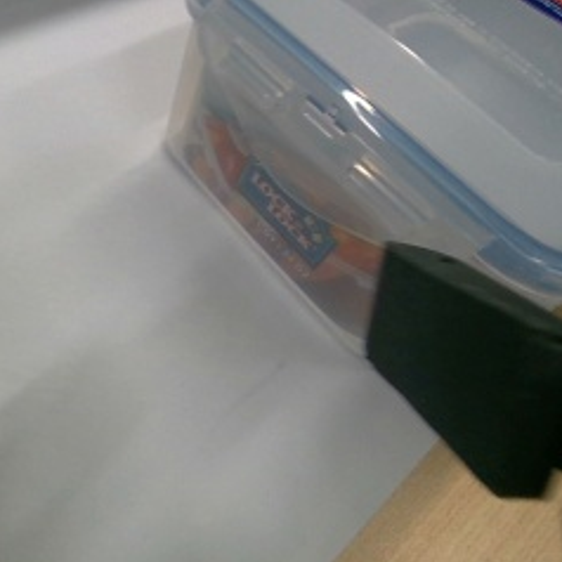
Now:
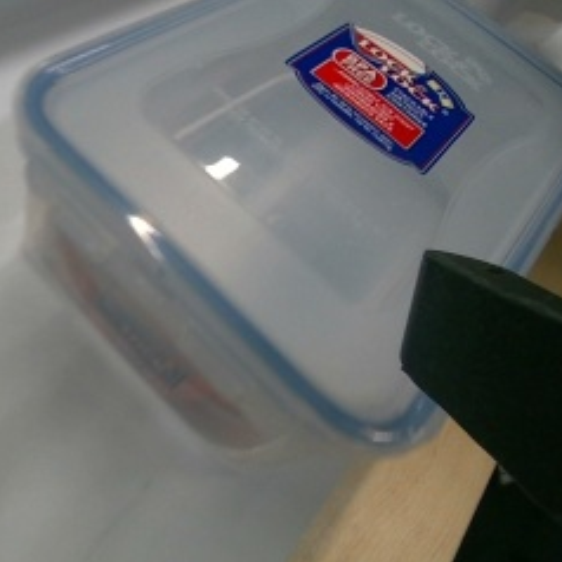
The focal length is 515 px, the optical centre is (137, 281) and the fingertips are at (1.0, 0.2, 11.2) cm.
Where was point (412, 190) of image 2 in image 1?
out of view
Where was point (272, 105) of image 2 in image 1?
out of view
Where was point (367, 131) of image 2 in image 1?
[548, 7]
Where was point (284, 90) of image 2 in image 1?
out of view
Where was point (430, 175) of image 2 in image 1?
out of view
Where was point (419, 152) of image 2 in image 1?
out of view
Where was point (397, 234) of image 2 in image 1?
out of view
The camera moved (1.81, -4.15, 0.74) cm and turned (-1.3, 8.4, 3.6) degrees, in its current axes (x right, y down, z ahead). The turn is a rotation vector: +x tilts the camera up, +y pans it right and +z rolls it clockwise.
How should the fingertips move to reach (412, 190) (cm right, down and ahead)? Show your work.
In image 1: out of view, so can't triangulate
Depth ≈ 14.4 cm
Right of the camera = (x − centre x) × depth ÷ focal length = (412 − 137) × 14.4 ÷ 515 = 7.7 cm
Down from the camera = (y − centre y) × depth ÷ focal length = (190 − 281) × 14.4 ÷ 515 = -2.5 cm
Offset = (right, down, depth) − fingertips = (7.7, -2.5, 14.4) − (1.0, 0.2, 11.2) = (6.7, -2.7, 3.2) cm
Between the fingers? no
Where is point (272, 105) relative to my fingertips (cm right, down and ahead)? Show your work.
In image 1: out of view, so can't triangulate
Depth ≈ 14.6 cm
Right of the camera = (x − centre x) × depth ÷ focal length = (272 − 137) × 14.6 ÷ 515 = 3.8 cm
Down from the camera = (y − centre y) × depth ÷ focal length = (105 − 281) × 14.6 ÷ 515 = -5.0 cm
Offset = (right, down, depth) − fingertips = (3.8, -5.0, 14.6) − (1.0, 0.2, 11.2) = (2.8, -5.2, 3.4) cm
Between the fingers? no
